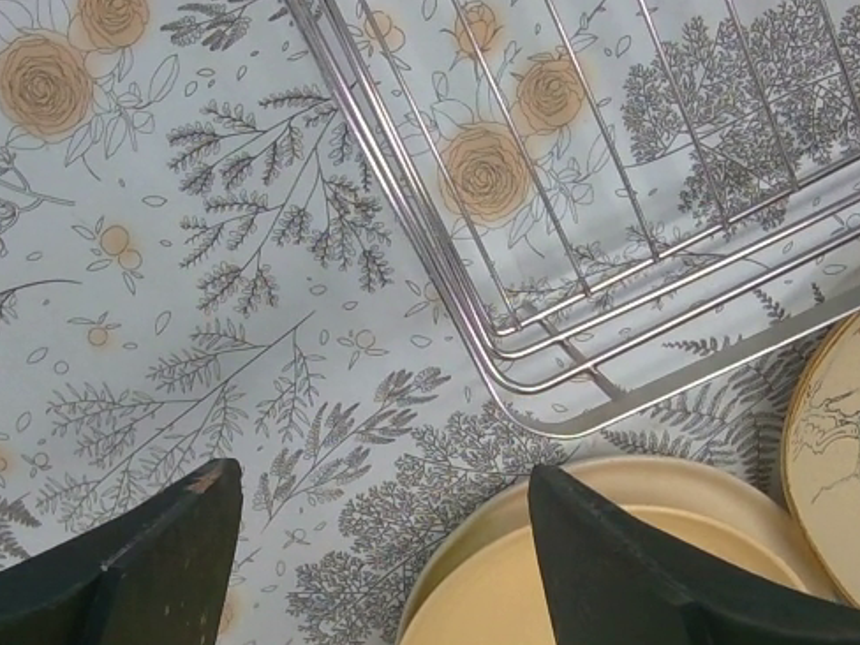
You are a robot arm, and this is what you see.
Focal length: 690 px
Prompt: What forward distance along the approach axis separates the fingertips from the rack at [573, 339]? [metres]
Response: 0.131 metres

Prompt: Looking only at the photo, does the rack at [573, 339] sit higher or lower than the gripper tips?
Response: higher

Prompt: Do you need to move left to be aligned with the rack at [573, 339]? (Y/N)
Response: N

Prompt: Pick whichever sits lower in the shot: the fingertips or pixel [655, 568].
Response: pixel [655, 568]

